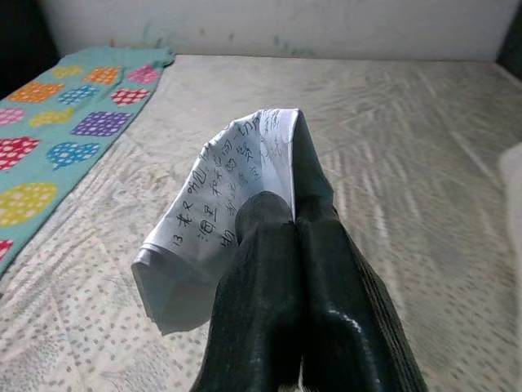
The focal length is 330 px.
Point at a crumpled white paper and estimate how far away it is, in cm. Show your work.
Pixel: (224, 220)
Endpoints: (145, 308), (296, 120)
Span in pixels = sqrt((296 - 145)^2 + (308 - 120)^2) = 241 px
Actual span: about 7.1 cm
Depth = focal length * actual span / span in pixels = 330 * 7.1 / 241 = 9.7 cm
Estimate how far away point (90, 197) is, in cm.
70.6
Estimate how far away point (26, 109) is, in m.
1.006
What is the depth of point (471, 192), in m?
0.698
